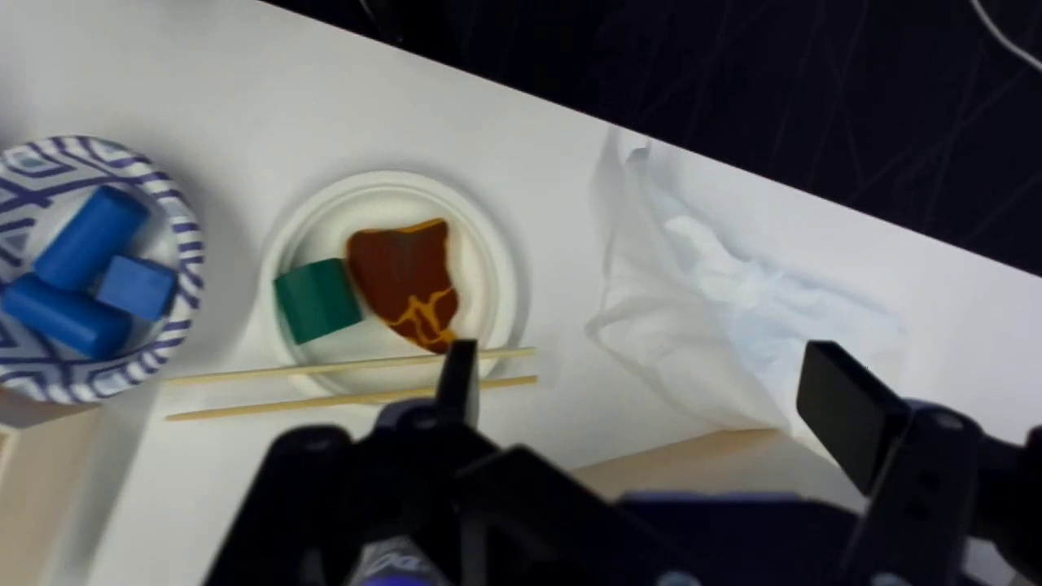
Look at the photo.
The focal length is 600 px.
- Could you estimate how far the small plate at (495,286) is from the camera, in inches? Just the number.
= 14
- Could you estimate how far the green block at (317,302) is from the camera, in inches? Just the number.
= 13
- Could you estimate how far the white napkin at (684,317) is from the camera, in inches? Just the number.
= 14
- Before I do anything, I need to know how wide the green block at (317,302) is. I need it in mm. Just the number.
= 43
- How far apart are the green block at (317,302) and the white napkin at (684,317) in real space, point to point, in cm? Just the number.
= 22
